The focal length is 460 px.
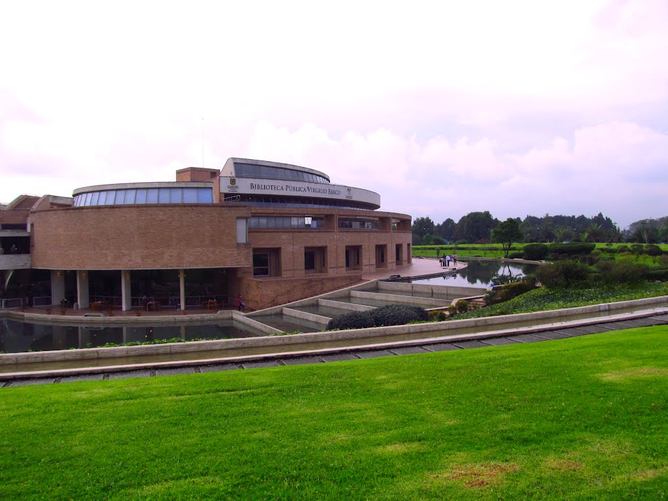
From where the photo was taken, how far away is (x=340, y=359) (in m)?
10.6

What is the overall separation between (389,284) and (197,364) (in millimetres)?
23359

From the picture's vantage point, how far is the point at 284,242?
3362 cm

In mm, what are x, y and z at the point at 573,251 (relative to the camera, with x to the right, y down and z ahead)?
(29545, 121, 57250)

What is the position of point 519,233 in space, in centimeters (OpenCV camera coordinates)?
(2769, -258, 6912)

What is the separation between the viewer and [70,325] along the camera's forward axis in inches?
1065

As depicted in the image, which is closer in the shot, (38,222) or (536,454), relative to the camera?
(536,454)

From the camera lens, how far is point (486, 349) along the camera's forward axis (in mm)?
10359

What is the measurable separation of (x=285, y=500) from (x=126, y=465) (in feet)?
6.31

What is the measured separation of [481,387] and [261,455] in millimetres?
3726

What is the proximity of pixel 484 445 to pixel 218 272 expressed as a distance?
96.1ft

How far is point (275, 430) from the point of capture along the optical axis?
5910 millimetres

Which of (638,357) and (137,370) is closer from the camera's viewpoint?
(638,357)

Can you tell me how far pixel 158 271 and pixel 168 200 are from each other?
5.03m

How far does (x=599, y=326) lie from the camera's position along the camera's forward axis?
13.6m

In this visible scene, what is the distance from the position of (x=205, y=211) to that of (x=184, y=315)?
21.4 ft

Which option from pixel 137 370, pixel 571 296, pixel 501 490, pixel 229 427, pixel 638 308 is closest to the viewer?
pixel 501 490

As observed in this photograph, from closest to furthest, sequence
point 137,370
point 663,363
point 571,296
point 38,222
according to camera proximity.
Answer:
point 663,363, point 137,370, point 571,296, point 38,222

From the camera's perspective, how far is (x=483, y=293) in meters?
26.3

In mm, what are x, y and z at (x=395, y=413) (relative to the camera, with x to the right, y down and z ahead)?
(848, 2247, 6371)

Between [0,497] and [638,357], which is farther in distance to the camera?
[638,357]

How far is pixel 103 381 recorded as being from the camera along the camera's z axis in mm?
8477

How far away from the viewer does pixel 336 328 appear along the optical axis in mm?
17422
